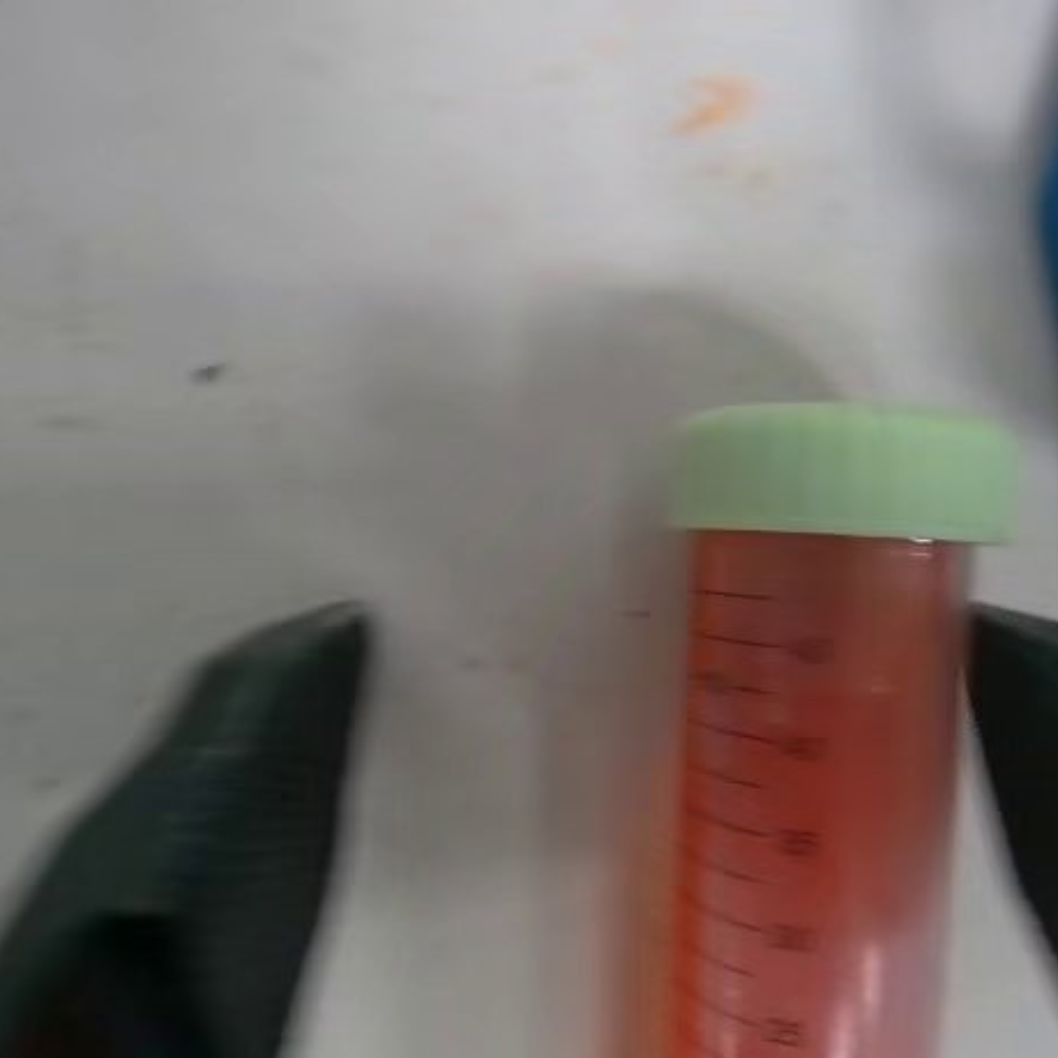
(1) how long is the thing, the pale green cap seen at column 870, row 471
Give it in centimeters. Just the number.
Solution: 3
(2) Can you tell whether the pale green cap seen at column 870, row 471 is broader than 3 cm? Answer yes or no.
Solution: no
